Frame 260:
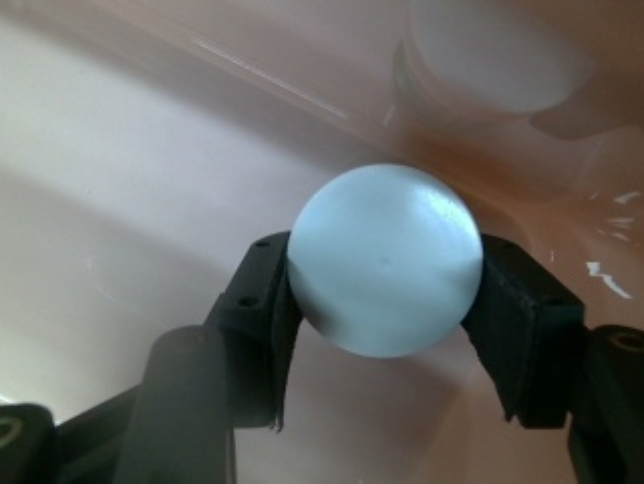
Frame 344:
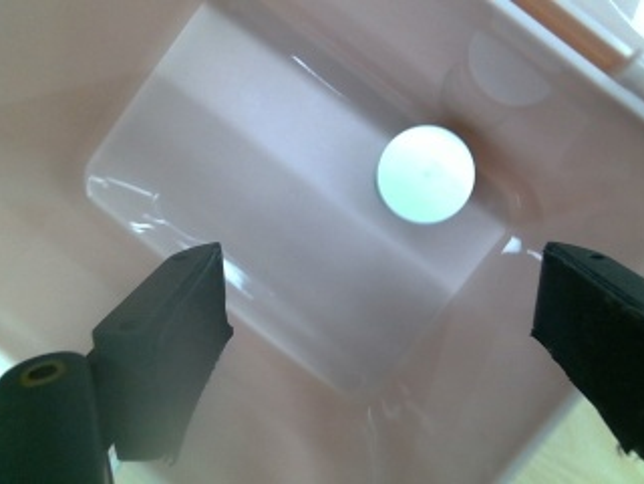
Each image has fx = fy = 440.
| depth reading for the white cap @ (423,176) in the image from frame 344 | 17.9 cm |
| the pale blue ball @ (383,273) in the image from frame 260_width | 3.8 cm |
